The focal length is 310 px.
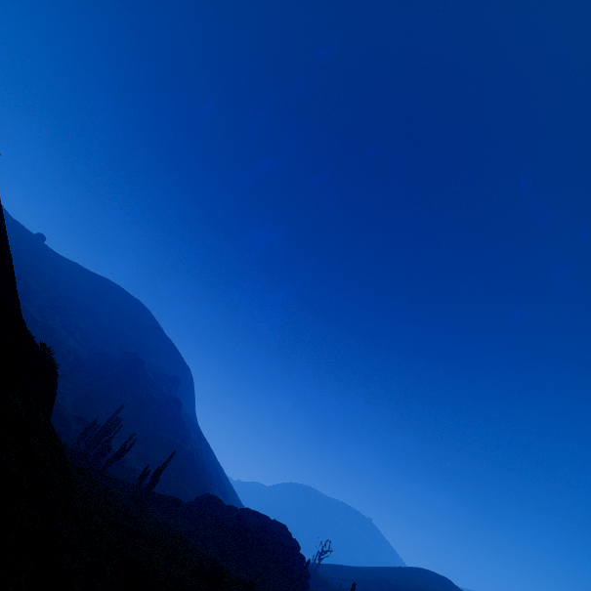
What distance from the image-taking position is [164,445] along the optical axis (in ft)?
203

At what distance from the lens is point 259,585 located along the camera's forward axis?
2304 centimetres

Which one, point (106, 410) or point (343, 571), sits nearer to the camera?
point (106, 410)

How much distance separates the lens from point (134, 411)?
213ft

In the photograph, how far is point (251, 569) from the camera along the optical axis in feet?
88.6

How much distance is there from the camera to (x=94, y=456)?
29.4 metres

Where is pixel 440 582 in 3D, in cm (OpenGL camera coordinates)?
(3470, -6883, -7464)

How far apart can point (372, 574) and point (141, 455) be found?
5926 centimetres

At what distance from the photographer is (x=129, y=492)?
24.7 m

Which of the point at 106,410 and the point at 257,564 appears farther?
the point at 106,410

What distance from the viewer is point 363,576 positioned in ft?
230

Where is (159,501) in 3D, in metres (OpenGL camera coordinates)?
(-12.46, -18.97, -28.74)

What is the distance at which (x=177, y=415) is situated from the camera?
76573 mm

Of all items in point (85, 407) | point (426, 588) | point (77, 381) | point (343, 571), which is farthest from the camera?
point (343, 571)

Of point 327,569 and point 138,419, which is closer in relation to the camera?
point 138,419

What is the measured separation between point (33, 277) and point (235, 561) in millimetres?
85369

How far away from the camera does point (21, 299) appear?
6765 cm

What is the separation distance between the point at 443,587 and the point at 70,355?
100m

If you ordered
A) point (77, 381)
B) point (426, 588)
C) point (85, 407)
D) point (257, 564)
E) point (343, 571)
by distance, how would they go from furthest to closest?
point (343, 571)
point (426, 588)
point (77, 381)
point (85, 407)
point (257, 564)

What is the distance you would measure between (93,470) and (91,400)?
4315cm

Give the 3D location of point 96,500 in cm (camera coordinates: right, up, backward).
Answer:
(-727, -750, -1142)

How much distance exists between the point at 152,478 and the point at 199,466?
53.4 metres

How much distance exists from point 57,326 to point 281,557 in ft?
232
